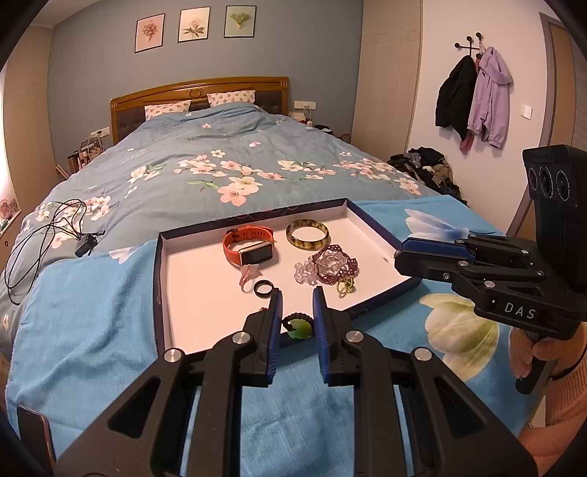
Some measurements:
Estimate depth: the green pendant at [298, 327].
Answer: ~0.125 m.
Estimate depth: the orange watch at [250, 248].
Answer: ~0.256 m.
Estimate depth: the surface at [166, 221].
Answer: ~0.433 m.
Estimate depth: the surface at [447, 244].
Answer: ~0.142 m.
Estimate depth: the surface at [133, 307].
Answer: ~0.195 m.
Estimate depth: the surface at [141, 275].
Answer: ~0.234 m.
